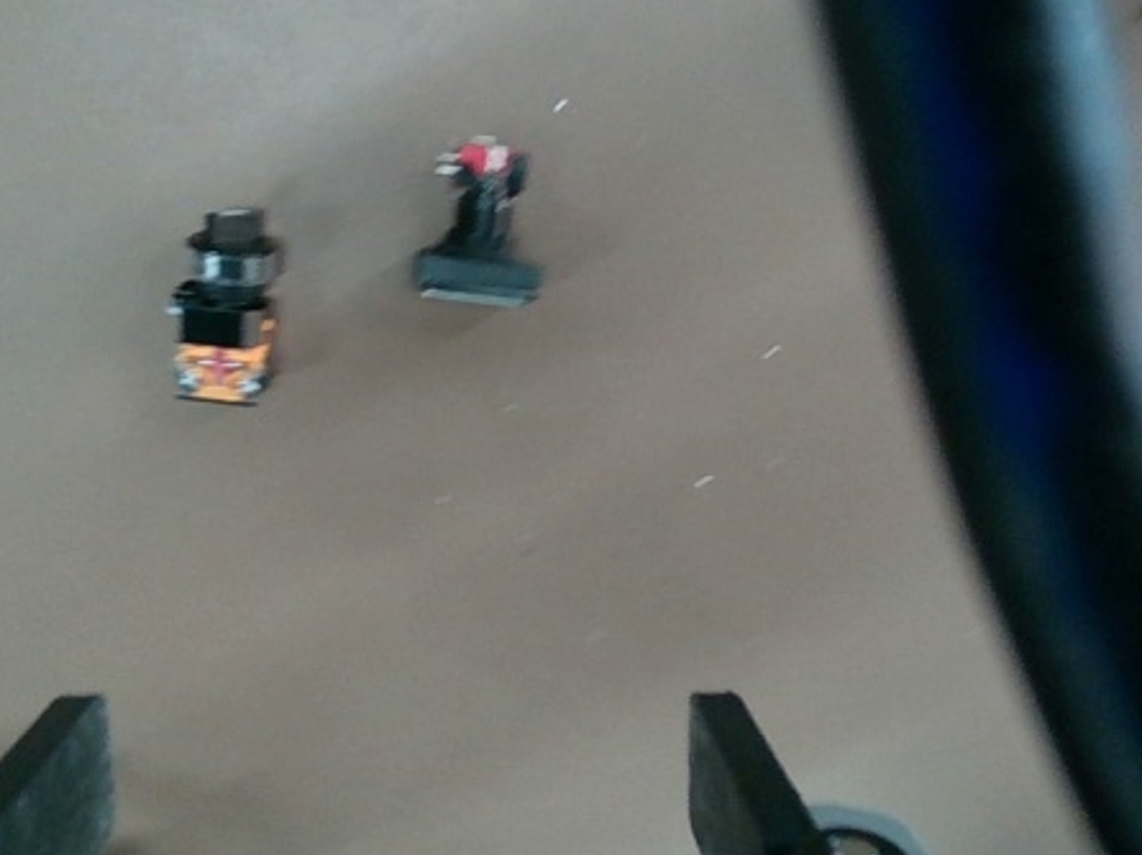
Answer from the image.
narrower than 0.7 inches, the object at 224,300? Nope
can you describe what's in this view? two small parts are lying on a plain brownish-grey surface, one black and orange on the left and one dark with a red end near the top middle. two dark gripper fingers poke in at the bottom, and a blurry black and blue shape runs down the right side. there are a few tiny pale flecks on the surface too.
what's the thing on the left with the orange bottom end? looks like a small panel switch or button
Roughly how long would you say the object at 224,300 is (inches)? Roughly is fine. Approx. 3 inches
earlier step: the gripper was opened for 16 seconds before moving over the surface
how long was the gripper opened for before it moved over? it was opened for 16 seconds.
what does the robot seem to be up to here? probably picking up small parts
